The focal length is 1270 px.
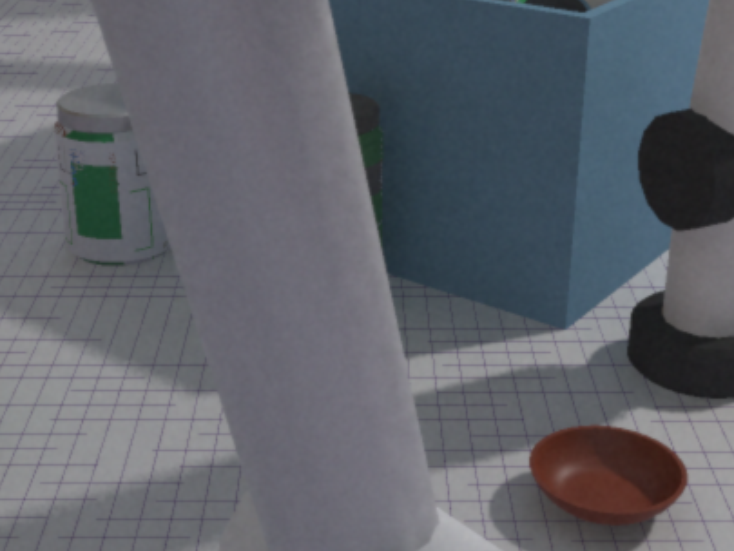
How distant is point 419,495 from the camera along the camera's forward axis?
1.276 feet

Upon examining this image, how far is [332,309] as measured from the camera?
33.5cm

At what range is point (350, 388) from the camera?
351mm

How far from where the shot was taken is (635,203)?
3.074 feet

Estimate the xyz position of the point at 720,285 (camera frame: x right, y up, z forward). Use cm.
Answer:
(21.8, -0.6, 79.6)

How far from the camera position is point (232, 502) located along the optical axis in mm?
707

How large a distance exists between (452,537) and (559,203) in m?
0.49

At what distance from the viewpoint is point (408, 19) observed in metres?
0.88

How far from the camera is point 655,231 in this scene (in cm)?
98.3

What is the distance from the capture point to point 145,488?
71.9cm

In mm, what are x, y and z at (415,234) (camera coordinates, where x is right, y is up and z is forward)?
(36, 30, 944)

